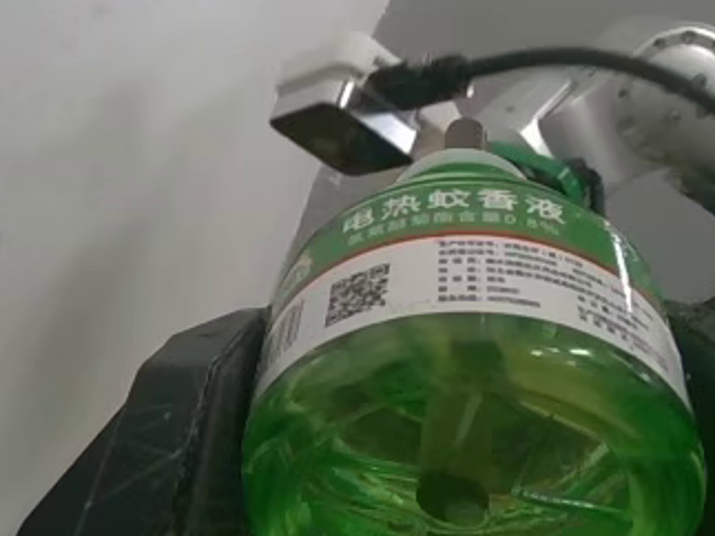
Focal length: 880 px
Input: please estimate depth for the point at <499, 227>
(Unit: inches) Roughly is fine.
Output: 3 in
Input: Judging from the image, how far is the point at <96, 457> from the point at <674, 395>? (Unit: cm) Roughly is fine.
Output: 5 cm
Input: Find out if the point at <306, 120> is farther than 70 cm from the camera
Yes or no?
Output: No
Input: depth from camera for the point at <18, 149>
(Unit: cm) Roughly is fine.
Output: 24 cm
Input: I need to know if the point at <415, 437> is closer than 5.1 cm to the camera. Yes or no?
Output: No
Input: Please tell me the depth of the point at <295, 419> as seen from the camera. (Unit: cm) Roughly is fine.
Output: 8 cm
